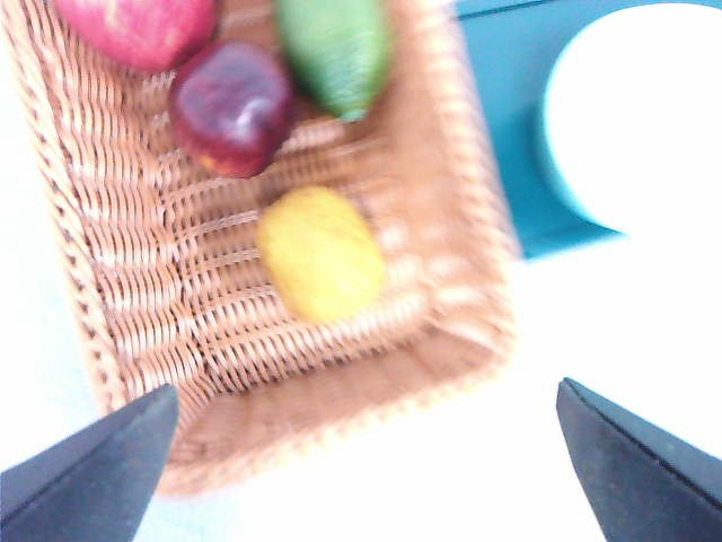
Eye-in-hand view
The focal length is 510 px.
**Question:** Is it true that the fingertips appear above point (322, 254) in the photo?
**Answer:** No.

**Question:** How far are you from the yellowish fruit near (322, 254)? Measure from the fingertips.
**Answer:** Distance is 12.2 centimeters.

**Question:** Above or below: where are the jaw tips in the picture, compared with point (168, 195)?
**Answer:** The jaw tips appear below point (168, 195) in the picture.

